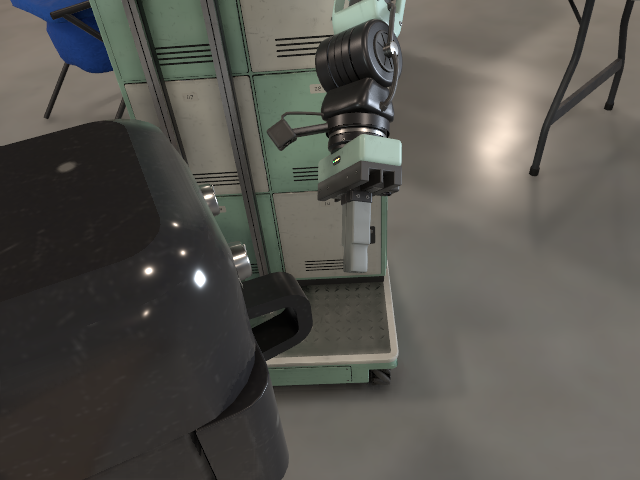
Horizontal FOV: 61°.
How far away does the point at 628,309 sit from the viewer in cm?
156.8

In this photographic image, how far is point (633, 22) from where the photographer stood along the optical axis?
3052 mm

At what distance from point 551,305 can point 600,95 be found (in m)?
1.373

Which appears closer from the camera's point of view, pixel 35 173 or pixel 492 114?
pixel 35 173

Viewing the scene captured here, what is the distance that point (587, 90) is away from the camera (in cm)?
206.8

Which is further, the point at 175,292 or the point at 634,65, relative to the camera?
the point at 634,65

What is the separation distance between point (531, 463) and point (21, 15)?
439.4cm

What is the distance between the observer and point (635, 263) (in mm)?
1699

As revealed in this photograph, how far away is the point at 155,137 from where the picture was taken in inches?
17.72

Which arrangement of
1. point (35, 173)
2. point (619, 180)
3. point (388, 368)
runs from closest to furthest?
point (35, 173), point (388, 368), point (619, 180)

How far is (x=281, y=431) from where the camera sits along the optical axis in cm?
47.9

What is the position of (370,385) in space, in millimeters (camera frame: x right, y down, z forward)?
(136, 391, 1446)

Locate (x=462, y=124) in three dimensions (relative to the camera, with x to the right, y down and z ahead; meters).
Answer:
(0.632, -0.512, 2.386)

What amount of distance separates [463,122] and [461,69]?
0.533 metres

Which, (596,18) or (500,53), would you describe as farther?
(596,18)

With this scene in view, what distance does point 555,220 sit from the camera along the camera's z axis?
1.875m

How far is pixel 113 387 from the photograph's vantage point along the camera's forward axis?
1.080 feet

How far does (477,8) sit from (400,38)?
2.122ft

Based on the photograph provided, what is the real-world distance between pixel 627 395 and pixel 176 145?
4.142 ft

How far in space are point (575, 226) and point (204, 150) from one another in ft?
4.303

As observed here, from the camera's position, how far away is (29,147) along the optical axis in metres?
0.434

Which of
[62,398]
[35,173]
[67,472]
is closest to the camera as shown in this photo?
[62,398]

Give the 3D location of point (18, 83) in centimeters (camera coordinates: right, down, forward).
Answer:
(-172.1, -89.3, 307.2)
